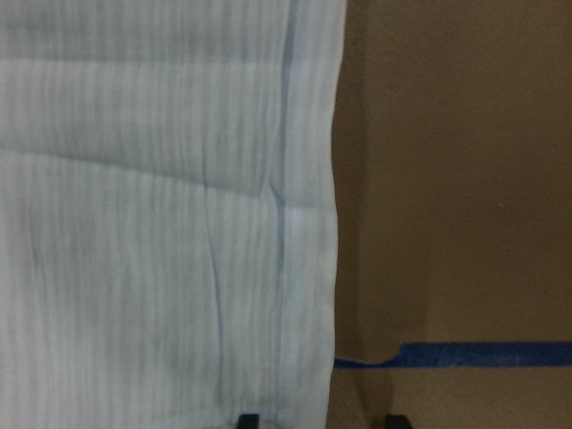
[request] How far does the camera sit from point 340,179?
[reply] 5.6 inches.
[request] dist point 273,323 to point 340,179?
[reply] 2.2 inches.
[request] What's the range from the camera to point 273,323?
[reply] 5.7 inches.
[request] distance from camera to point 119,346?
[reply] 5.7 inches.
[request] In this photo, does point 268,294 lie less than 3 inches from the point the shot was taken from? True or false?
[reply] False.
